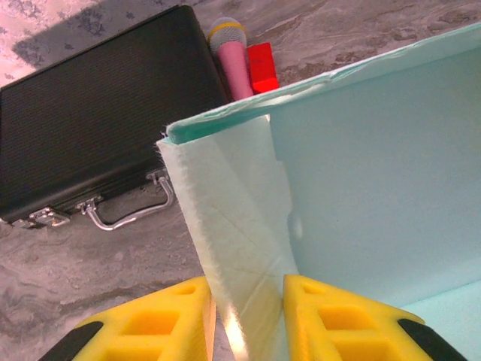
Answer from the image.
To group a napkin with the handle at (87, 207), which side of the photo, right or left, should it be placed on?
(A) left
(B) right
A
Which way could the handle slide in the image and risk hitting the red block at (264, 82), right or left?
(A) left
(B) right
B
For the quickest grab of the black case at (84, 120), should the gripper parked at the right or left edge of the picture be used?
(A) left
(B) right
A
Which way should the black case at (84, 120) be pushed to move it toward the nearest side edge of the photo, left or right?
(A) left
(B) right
A
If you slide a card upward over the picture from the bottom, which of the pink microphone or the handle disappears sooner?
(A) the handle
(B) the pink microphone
A
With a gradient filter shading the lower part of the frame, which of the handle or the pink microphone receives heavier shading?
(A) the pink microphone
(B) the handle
B
